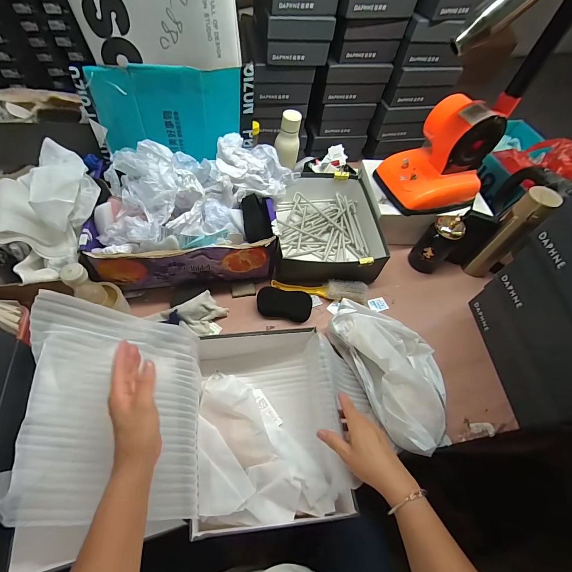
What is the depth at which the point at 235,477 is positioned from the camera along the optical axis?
443 mm

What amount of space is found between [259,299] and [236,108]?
0.43 m

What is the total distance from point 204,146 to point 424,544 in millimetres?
819

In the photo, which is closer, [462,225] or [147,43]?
[147,43]

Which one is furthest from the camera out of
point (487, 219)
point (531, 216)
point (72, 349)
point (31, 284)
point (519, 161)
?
point (519, 161)

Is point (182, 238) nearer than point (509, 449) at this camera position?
Yes

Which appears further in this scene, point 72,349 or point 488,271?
point 488,271

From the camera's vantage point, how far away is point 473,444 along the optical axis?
100.1 centimetres

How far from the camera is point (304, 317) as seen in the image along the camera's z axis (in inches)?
28.08

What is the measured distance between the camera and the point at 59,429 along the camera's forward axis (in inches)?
13.76

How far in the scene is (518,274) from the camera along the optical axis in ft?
2.04

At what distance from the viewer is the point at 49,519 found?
314 millimetres

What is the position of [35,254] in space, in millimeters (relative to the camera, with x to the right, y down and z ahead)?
(-516, -64, 583)

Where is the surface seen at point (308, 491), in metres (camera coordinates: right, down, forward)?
(0.031, 0.311, 0.448)

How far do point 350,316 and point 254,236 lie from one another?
26.2cm

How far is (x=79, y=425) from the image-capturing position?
0.37 m

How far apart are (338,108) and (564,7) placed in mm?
480

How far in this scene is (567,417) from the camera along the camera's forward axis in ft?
1.82

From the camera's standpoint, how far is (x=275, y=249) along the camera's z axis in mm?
683

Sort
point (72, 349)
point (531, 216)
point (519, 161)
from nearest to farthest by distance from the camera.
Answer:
point (72, 349), point (531, 216), point (519, 161)

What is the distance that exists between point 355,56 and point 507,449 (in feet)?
3.80

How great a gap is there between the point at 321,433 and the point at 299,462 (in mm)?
112

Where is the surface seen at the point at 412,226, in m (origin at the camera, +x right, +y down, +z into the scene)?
(0.326, -0.155, 0.839)
